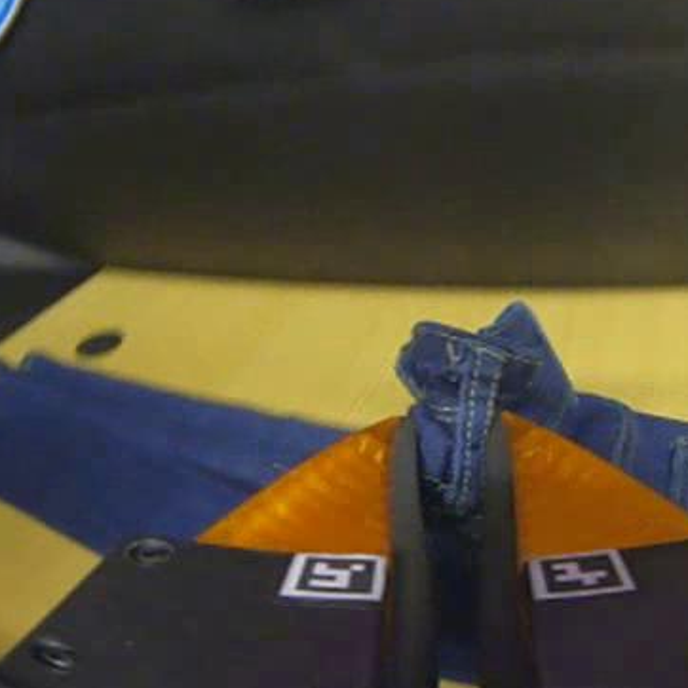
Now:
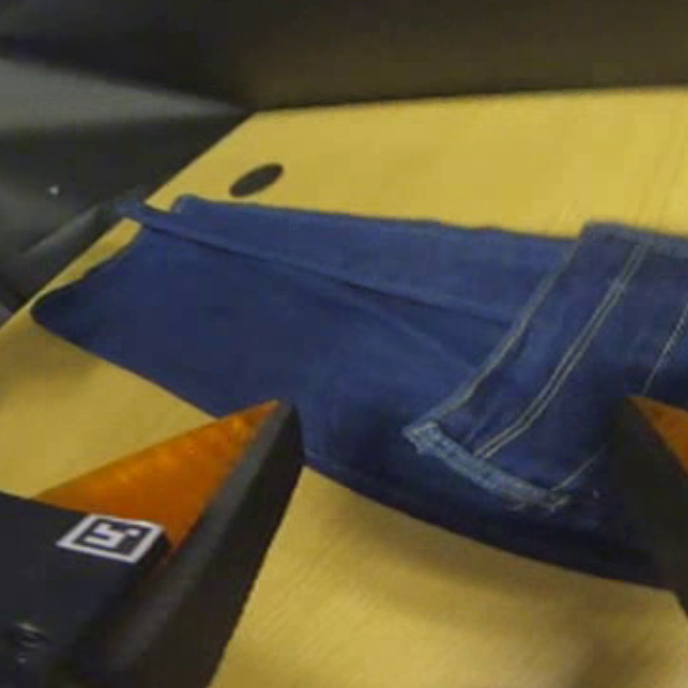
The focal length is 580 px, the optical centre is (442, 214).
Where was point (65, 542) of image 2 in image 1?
on the gripper
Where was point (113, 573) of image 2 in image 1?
on the gripper
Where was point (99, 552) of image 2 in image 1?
on the gripper
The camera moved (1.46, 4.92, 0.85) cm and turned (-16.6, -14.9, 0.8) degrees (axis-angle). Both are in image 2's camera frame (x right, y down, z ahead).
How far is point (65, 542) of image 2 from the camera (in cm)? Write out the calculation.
Same point in image 1: it moves with the camera, so can't triangulate
Estimated depth: about 5.8 cm
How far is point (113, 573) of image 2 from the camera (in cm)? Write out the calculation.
Same point in image 1: it moves with the camera, so can't triangulate
Estimated depth: about 5.4 cm
